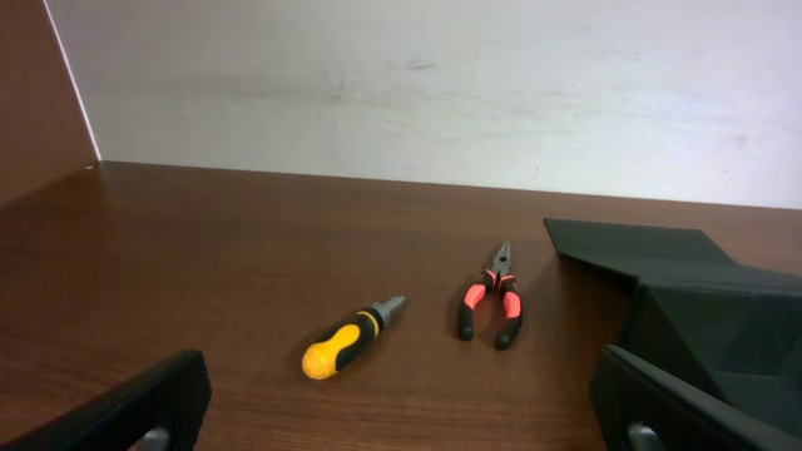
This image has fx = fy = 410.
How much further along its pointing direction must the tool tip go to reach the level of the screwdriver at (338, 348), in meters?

0.150 meters

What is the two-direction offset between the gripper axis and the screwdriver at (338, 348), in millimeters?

Left by 44 millimeters, down by 133 millimeters

